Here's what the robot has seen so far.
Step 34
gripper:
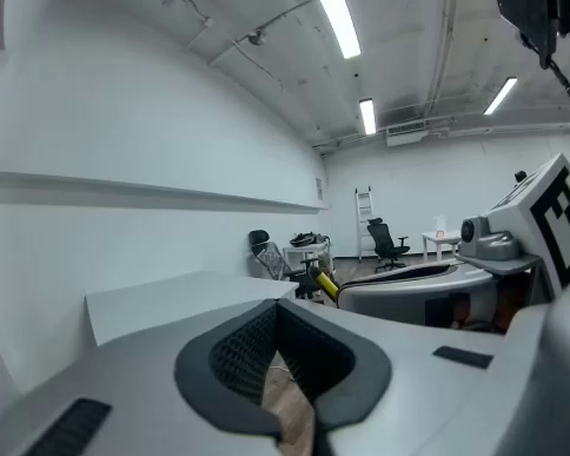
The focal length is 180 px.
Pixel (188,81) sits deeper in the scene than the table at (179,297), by 0.34 metres.
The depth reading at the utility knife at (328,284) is 0.14 metres.
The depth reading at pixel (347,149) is 4.46 metres.
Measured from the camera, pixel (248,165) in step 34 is 2.00 metres away.
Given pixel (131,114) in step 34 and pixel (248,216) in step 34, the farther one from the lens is pixel (248,216) in step 34.
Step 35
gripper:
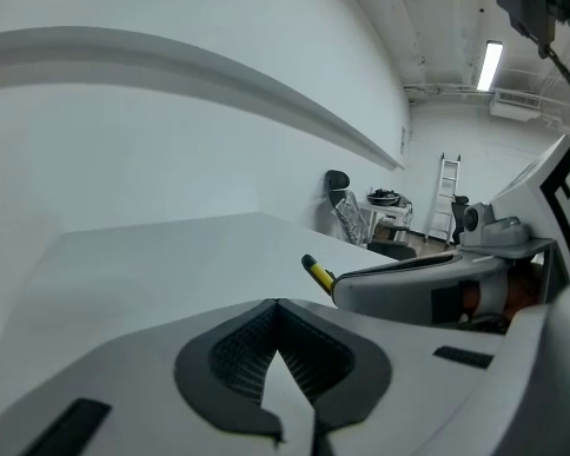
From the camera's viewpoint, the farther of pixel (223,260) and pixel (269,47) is pixel (269,47).
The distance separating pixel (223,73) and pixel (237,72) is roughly 0.07 metres.
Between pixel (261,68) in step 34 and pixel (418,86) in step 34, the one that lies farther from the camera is pixel (418,86) in step 34.
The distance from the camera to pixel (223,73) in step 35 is 0.64 metres.
